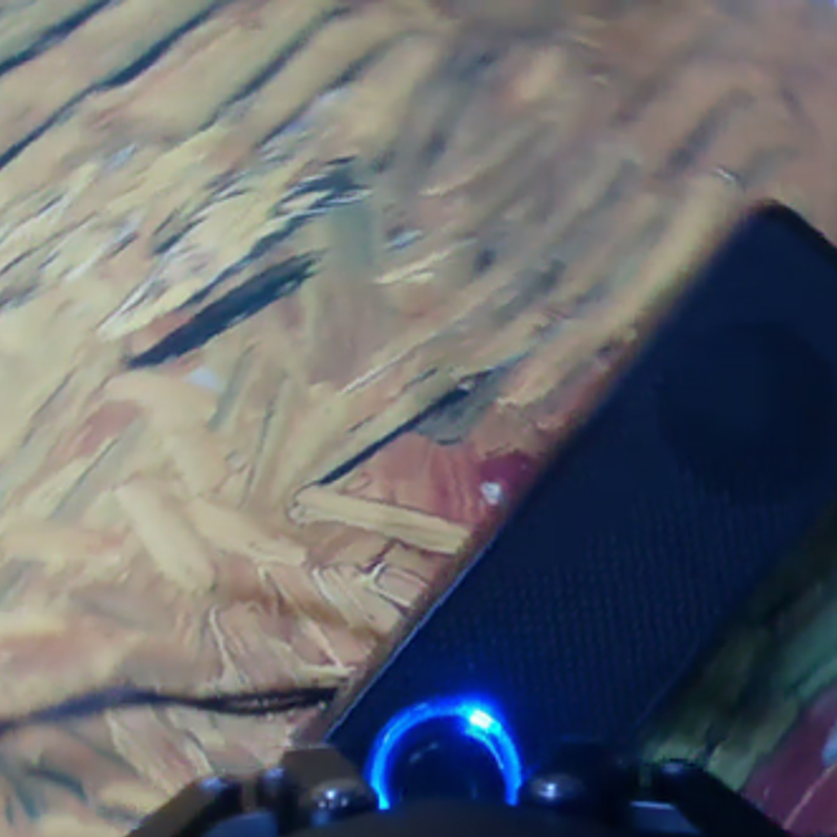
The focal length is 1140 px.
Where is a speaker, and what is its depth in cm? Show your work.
Pixel: (537, 661)
Endpoints: (544, 471), (724, 626)
Size in the image = √((724 - 544)² + (626 - 471)²) = 238 px
Physical size ≈ 5.7 cm
Depth = focal length · physical size / size in the image = 1140 · 5.7 / 238 = 27.3 cm
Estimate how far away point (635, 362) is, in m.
0.274
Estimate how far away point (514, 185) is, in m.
0.333
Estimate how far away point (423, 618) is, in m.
0.272
